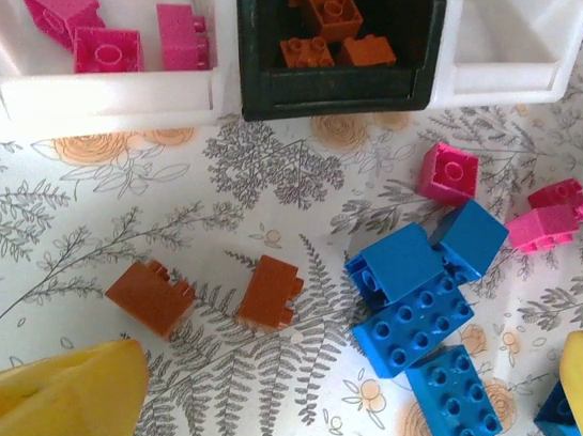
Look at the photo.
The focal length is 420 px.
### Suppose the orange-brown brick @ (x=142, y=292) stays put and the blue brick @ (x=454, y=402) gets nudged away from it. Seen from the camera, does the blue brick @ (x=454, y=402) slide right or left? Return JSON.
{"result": "right"}

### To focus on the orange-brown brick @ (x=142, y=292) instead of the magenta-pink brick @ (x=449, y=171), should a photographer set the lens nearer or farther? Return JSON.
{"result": "nearer"}

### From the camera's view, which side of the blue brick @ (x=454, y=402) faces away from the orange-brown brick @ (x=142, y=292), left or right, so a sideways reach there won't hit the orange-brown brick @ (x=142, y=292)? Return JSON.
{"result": "right"}

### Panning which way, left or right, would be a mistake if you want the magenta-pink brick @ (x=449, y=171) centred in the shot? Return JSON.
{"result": "left"}

